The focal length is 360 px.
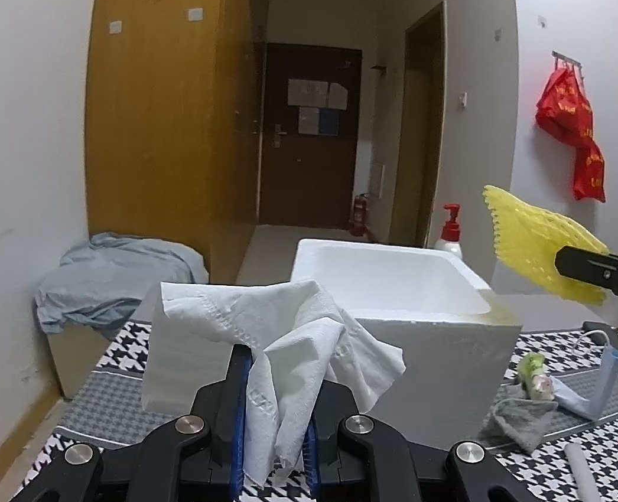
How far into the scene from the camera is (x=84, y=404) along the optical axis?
1.014 ft

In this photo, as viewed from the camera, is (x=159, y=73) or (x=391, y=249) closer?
(x=391, y=249)

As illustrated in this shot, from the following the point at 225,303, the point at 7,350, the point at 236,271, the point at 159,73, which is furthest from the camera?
the point at 236,271

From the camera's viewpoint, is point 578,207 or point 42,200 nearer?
point 42,200

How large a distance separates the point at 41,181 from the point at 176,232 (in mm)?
629

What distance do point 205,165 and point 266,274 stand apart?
56.39 inches

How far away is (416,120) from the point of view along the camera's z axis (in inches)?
108.27

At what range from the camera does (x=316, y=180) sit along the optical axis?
4.006 meters

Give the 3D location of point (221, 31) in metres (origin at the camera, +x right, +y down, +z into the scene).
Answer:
(-0.349, -0.944, 1.321)

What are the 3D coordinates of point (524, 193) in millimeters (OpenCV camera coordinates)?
(963, -257, 1397)

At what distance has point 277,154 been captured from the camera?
3.890 meters

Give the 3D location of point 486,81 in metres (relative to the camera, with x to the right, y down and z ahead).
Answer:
(0.906, -0.841, 1.527)

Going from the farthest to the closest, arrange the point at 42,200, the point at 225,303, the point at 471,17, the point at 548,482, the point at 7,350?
the point at 471,17, the point at 42,200, the point at 7,350, the point at 548,482, the point at 225,303

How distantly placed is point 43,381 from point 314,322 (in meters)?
1.482

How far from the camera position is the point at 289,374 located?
0.310ft

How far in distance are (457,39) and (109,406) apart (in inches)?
91.34

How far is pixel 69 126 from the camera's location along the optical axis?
1.181 metres

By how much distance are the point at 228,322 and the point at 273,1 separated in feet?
14.107

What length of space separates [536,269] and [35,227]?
55.30 inches

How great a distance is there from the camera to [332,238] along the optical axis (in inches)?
146.85

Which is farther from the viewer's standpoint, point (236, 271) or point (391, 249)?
point (236, 271)

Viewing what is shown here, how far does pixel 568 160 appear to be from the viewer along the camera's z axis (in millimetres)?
1355

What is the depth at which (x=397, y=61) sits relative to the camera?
289.4 cm
